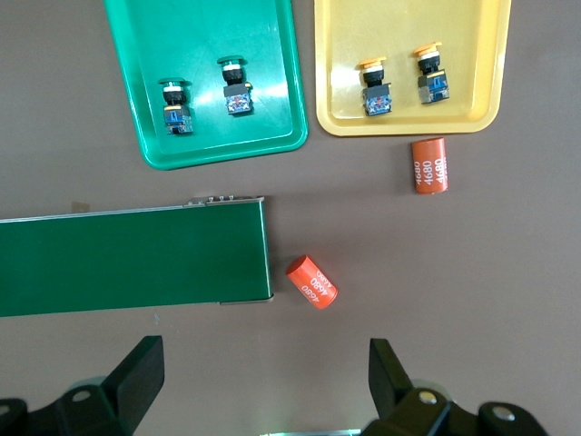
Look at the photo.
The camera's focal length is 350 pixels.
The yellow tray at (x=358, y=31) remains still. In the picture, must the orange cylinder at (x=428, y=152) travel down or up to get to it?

Up.

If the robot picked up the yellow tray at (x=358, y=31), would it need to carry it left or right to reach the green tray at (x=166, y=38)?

Left.

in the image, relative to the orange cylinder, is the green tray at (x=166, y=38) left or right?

Left.

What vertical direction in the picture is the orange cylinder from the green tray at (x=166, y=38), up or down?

Down.

